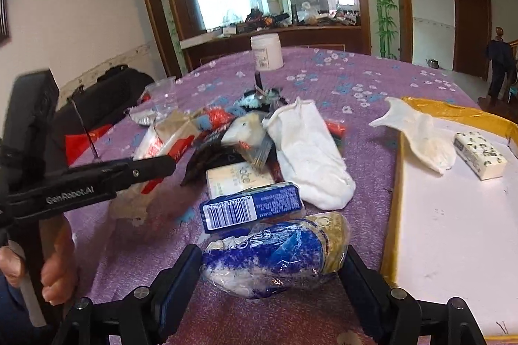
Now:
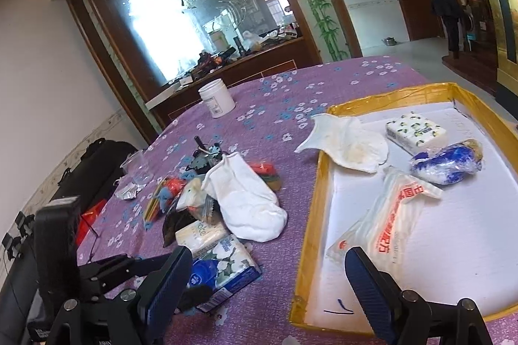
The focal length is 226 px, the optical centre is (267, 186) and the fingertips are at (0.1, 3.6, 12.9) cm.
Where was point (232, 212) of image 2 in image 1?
[298, 164]
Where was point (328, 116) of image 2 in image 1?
[403, 103]
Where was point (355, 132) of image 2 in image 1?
[430, 128]
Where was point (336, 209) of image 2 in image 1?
[407, 198]
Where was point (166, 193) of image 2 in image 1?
[204, 123]
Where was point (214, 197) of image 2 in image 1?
[277, 140]
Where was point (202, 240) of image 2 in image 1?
[244, 188]
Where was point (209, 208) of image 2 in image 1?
[264, 151]
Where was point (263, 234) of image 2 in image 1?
[328, 200]
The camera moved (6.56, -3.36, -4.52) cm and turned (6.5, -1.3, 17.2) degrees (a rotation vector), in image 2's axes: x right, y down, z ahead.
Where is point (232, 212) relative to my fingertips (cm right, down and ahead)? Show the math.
In image 1: (298, 164)
Lens distortion: small
With the camera's turn undone = (298, 164) rotated by (-6.5, 1.3, -17.2) degrees = (299, 180)
Parallax in x = 299 - 232 = 67 px
Pixels from centre = 299 - 267 = 32 px
Depth = (focal length * move right - pixels from centre * move ahead) / parallax = (226 * 6.56 - 32 * (-4.52)) / 67 = (1482.56 - (-144.64)) / 67 = 1627.2 / 67 = 24.3 cm
Right of the camera = (x - centre x) * depth / focal length = (232 - 267) * 24.3 / 226 = -3.8 cm
Down from the camera = (y - centre y) * depth / focal length = (212 - 186) * 24.3 / 226 = 2.8 cm
Offset = (right, down, depth) - fingertips = (-3.8, 2.8, 24.3) - (0.1, 3.6, 12.9) = (-3.9, -0.8, 11.4) cm
Between the fingers? no
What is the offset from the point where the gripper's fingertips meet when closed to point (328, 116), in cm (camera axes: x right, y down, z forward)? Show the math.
In image 1: (403, 103)
Lens distortion: too large to triangulate
Estimated depth ~ 30.6 cm
Right of the camera ~ 8.8 cm
Down from the camera ~ -10.2 cm
Offset = (right, down, depth) - fingertips = (8.8, -10.2, 30.6) - (0.1, 3.6, 12.9) = (8.7, -13.8, 17.7) cm
Between the fingers? no
